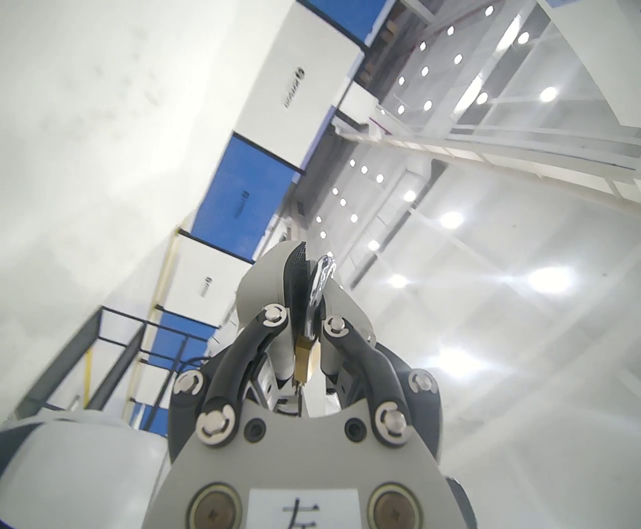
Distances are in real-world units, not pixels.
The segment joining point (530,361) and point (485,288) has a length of five feet.
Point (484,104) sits twenty feet from the camera.
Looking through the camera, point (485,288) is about sixteen feet away.
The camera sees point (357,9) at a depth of seven feet.
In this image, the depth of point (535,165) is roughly twelve feet.
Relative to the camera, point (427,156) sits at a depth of twenty-five feet.
